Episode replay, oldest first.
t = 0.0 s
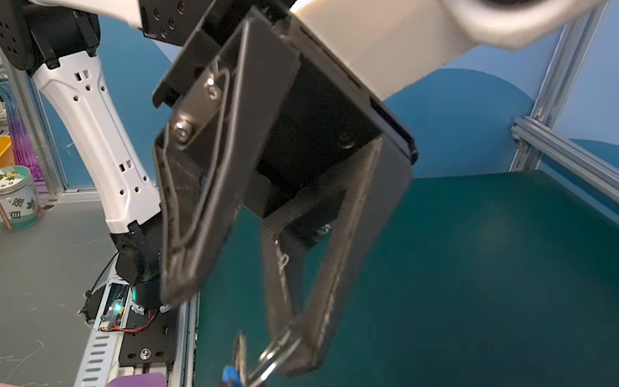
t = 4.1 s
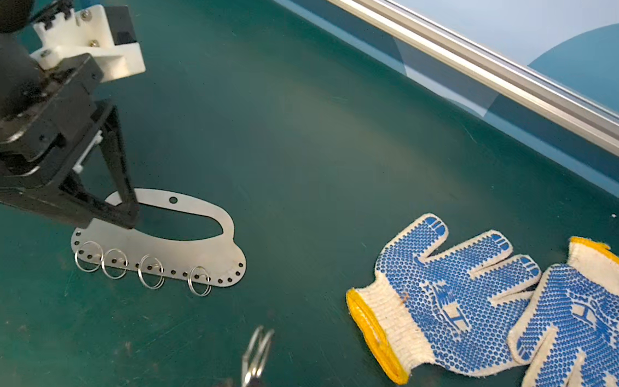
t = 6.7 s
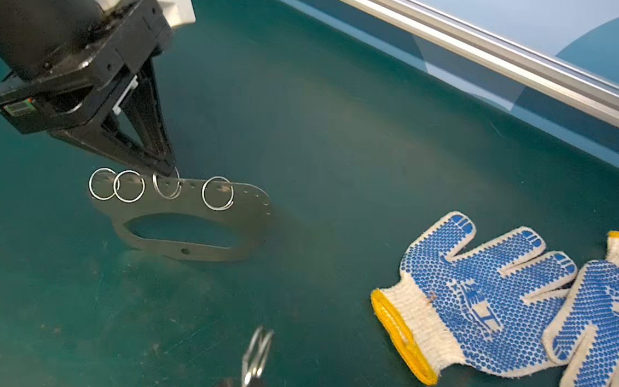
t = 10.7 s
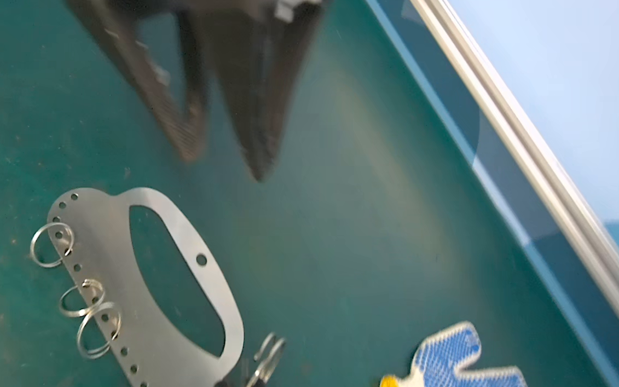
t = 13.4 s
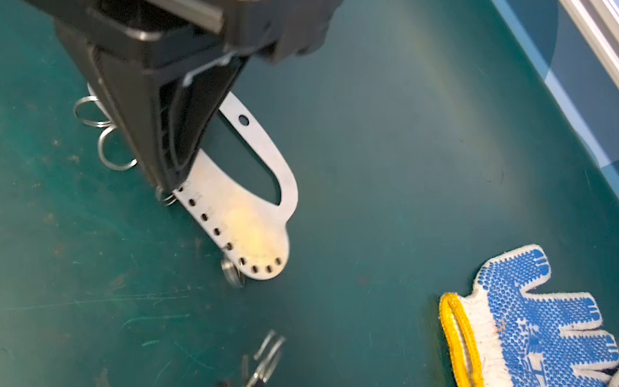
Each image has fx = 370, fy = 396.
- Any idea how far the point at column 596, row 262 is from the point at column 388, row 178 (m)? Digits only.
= 0.283
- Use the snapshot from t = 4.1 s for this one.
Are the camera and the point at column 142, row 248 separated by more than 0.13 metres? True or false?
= true
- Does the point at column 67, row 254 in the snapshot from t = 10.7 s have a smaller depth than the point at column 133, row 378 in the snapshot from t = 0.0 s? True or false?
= true
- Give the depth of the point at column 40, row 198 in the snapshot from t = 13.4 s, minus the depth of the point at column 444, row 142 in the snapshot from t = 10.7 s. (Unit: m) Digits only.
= -0.425
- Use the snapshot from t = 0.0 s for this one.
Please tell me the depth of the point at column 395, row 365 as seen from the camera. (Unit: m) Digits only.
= 0.487
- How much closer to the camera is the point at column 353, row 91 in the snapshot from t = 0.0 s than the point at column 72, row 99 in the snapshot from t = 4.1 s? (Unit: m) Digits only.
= 0.030
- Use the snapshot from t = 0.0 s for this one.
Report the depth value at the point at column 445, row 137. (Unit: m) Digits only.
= 0.853
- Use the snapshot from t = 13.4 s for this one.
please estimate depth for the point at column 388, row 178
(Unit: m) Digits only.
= 0.305
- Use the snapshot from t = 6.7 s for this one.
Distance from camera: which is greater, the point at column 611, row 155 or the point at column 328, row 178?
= point at column 611, row 155
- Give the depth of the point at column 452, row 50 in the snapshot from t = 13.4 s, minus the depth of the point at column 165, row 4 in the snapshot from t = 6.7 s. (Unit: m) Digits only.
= 0.207
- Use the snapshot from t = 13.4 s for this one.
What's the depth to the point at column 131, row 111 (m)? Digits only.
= 0.123
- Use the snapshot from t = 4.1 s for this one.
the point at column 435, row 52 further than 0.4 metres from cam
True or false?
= true
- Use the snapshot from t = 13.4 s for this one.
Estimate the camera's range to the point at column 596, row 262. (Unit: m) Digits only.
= 0.451
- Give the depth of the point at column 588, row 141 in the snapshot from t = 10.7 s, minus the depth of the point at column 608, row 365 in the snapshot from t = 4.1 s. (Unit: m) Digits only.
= 0.147
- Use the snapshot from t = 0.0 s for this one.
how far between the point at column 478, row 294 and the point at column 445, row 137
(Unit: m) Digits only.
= 0.358
